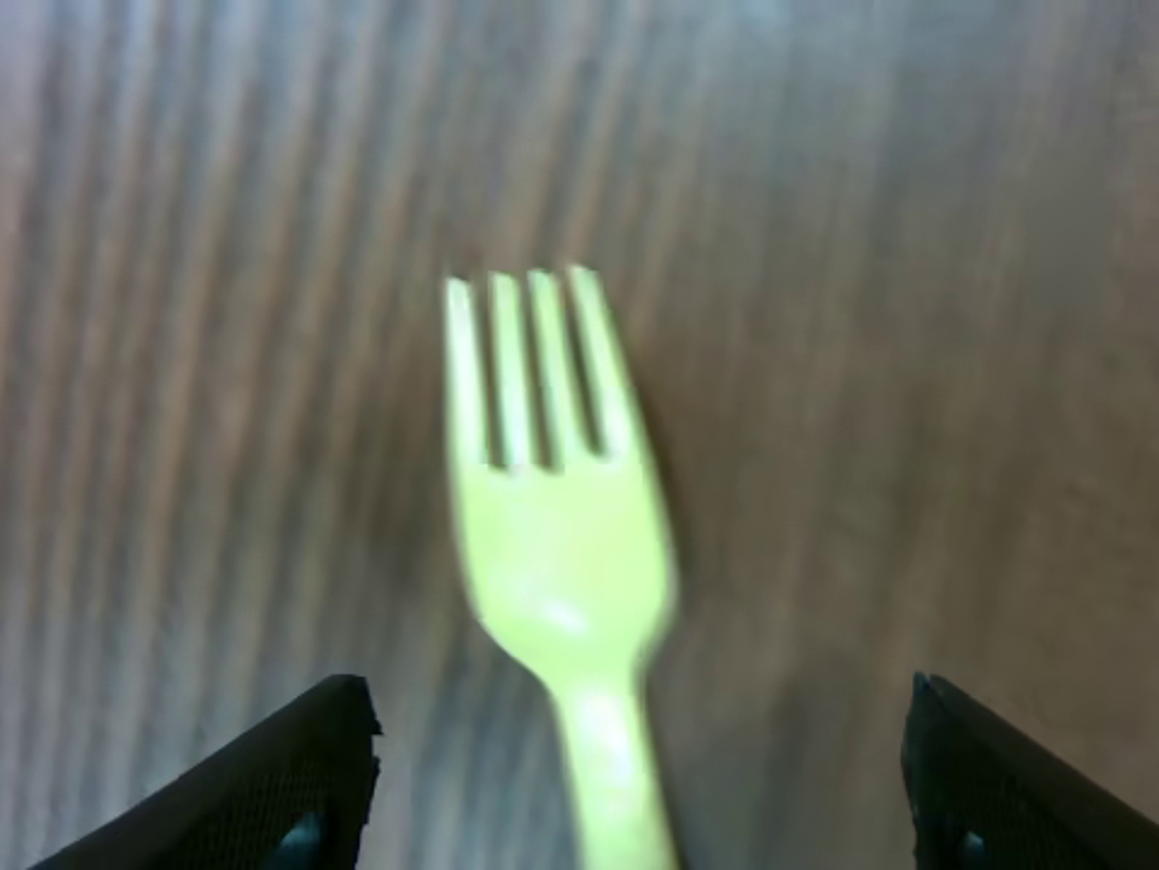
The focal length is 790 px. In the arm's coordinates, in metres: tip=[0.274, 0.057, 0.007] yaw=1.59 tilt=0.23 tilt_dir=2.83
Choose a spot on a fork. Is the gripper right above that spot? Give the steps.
Fork: pixel (558, 537)
Going straight down, the gripper lands at: (632, 671)
Gap right in the image ≈ -0.010 m
Gap up in the image ≈ 0.020 m
Image right, in the arm's axes = (cos(yaw), sin(yaw)) = (cos(1.59), sin(1.59)) = (-0.019, 1.000)
Image up, in the arm's axes = (-sin(yaw), cos(yaw)) = (-1.000, -0.019)
Move = gap right · image right + gap up · image up = -0.010 · (-0.019, 1.000) + 0.020 · (-1.000, -0.019) = (-0.020, -0.010) m
New position = tip + move = (0.274, 0.057) + (-0.020, -0.010) = (0.254, 0.047) m
Length of the move = √((-0.020)² + (-0.010)²) = 0.022 m
Lined up (within 0.02 m)? 0.022 ≥ 0.02, so no
